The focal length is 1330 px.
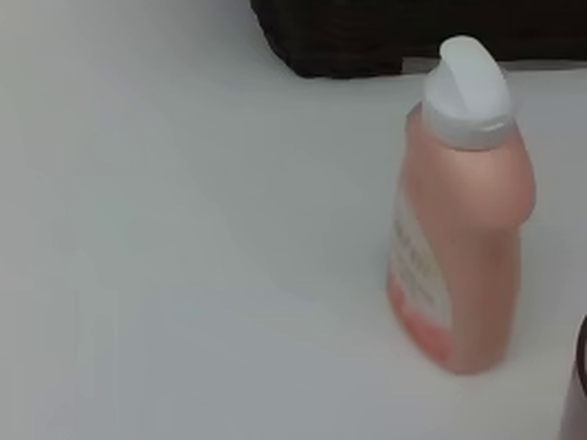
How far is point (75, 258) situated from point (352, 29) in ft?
0.47

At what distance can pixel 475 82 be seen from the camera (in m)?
0.39

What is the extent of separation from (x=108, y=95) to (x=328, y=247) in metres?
0.12

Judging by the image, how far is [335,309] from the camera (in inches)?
18.95

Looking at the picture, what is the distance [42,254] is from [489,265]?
6.81 inches

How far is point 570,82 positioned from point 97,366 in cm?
23.4

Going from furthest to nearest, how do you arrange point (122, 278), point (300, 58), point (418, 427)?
1. point (300, 58)
2. point (122, 278)
3. point (418, 427)

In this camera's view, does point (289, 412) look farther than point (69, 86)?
No

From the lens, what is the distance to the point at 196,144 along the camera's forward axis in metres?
0.54

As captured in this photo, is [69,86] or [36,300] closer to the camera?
[36,300]

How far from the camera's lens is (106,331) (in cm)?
47.5

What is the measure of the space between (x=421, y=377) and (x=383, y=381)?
1.3cm

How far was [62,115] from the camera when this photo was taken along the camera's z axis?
54.8 cm

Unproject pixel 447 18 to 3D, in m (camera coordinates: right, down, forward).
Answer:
(0.061, -0.080, 0.533)

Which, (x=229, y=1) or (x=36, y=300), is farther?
(x=229, y=1)

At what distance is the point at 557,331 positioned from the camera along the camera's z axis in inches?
18.67

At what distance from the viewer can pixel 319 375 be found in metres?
0.46

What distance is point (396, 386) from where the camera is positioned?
1.505ft

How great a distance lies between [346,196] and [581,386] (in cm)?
18.3

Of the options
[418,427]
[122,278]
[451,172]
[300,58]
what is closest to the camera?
[451,172]

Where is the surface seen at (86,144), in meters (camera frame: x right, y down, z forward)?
(-0.083, -0.030, 0.537)

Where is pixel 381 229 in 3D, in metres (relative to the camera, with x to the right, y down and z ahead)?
(0.033, 0.004, 0.506)

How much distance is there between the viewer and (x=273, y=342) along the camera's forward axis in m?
0.47
